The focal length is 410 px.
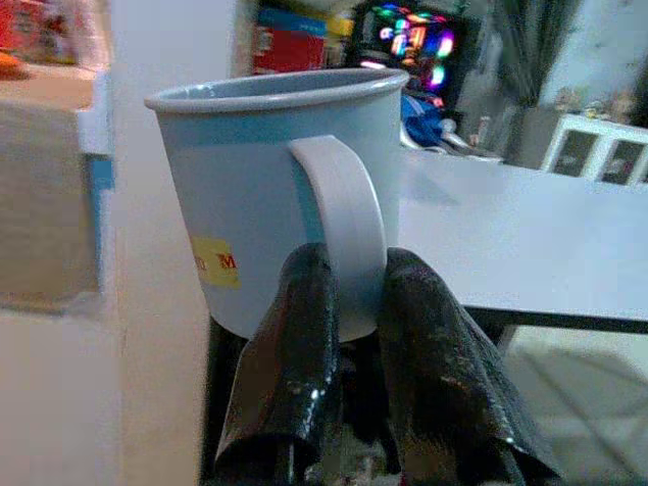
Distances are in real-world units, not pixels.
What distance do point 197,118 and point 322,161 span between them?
0.04 metres

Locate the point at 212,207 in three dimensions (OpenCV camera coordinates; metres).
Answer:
(-0.032, -0.010, 0.118)

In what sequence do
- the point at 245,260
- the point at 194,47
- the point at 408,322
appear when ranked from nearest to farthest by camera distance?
1. the point at 408,322
2. the point at 245,260
3. the point at 194,47

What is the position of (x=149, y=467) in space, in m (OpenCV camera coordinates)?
(-0.214, 0.275, 0.509)

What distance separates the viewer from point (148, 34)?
0.982 feet

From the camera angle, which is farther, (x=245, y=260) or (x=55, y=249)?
(x=55, y=249)

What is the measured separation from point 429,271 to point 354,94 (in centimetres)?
4.7

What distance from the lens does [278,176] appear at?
0.338 feet

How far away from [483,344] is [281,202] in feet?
0.20

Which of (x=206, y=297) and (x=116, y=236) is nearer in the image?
(x=206, y=297)

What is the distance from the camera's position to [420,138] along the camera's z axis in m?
1.07

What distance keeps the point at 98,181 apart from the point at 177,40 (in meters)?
0.13

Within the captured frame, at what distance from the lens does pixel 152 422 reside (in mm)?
473

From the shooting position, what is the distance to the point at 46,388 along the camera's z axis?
0.45 m

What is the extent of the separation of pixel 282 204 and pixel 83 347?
41.7 cm

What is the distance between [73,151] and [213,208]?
11.01 inches

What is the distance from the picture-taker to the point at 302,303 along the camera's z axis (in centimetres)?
7.0

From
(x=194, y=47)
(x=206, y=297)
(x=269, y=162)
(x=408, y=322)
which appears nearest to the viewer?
(x=408, y=322)

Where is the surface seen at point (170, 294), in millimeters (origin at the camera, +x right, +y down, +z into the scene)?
(-147, 49, 397)

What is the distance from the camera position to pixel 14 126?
0.32 m

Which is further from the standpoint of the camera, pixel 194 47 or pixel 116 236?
pixel 116 236

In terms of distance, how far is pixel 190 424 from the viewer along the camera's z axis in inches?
18.64

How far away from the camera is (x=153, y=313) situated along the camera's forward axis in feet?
1.33
